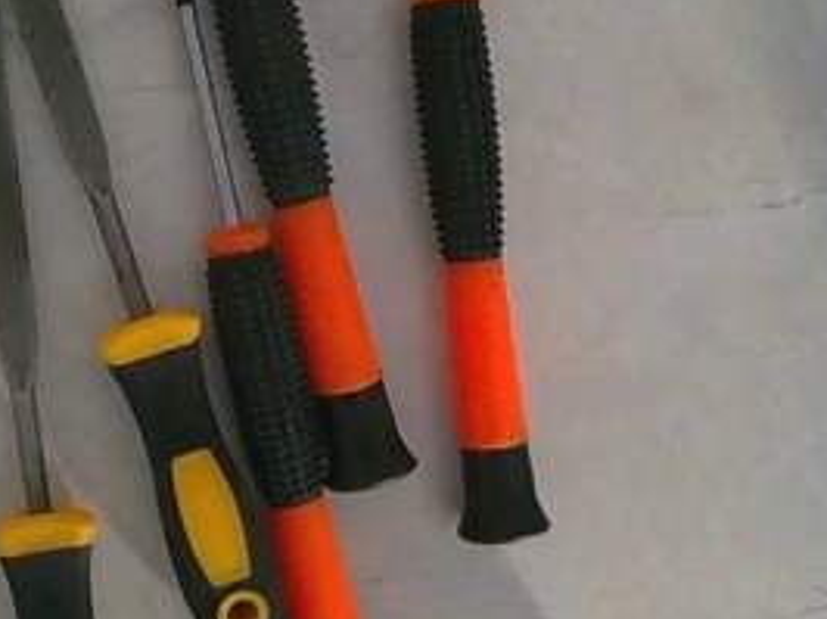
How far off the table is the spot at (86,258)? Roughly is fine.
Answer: 0.00 meters
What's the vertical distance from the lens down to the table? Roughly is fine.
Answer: 0.20 meters
